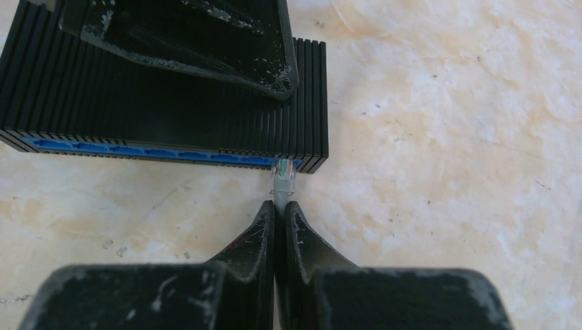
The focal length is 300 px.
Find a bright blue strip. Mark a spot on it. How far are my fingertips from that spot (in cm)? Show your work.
Where the fingertips would meet: pixel (283, 208), depth: about 14.9 cm
Bright blue strip: pixel (45, 144), depth: about 12.6 cm
Forward = object depth - fingertip depth = 12.6 - 14.9 = -2.3 cm
Right of the fingertips: about -10.2 cm
Down from the fingertips: about -3.0 cm
Total distance = sqrt(forward^2 + right^2 + down^2) = sqrt((-2.3)^2 + (-10.2)^2 + (-3.0)^2) = 10.9 cm
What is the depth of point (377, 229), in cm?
16.4
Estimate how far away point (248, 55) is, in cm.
11.5
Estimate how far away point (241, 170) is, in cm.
15.6
